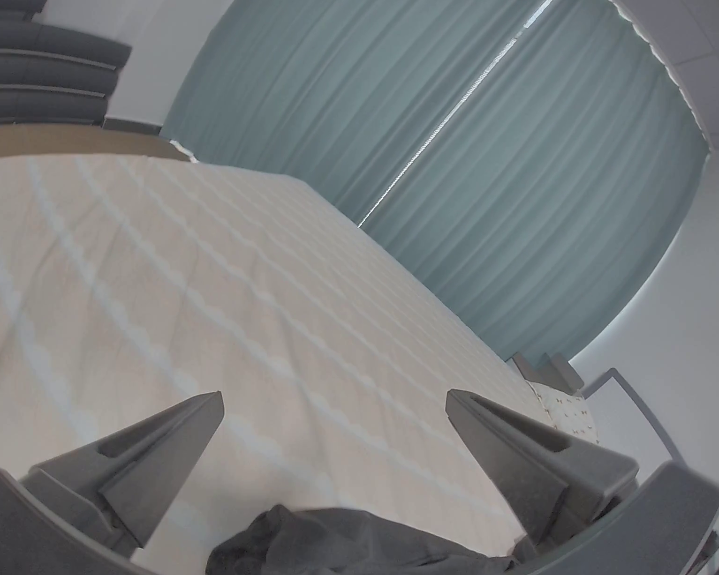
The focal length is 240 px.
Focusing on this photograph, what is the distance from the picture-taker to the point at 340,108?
1122 mm

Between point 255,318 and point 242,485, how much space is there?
0.544 ft

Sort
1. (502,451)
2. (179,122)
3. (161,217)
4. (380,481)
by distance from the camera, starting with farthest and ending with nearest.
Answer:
(179,122), (161,217), (380,481), (502,451)

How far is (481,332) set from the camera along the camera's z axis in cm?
144.5

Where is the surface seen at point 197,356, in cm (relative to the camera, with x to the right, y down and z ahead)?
(-13.3, 5.9, 17.1)

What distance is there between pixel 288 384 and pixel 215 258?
0.18m

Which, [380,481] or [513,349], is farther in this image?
[513,349]

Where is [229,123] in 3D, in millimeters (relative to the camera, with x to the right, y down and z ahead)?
(-820, -1066, 1231)

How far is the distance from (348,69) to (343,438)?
156.4 cm

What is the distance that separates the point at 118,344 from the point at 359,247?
0.70 metres

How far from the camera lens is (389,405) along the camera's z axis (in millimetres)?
303

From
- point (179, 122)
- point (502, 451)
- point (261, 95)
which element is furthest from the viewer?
point (179, 122)

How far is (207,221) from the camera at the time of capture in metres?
0.31

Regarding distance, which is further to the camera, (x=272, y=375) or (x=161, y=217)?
(x=161, y=217)

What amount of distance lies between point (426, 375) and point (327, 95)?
141.5cm

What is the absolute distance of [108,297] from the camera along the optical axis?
139 millimetres

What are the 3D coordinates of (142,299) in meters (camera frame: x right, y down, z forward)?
(-0.190, 0.012, 0.165)

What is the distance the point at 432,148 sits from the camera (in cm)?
112.8

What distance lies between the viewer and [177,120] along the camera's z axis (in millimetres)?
1256

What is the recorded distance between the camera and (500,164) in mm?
1096

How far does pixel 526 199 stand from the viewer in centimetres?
113.3

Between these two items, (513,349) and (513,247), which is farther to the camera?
(513,349)

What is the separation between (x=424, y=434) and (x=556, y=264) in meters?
1.44
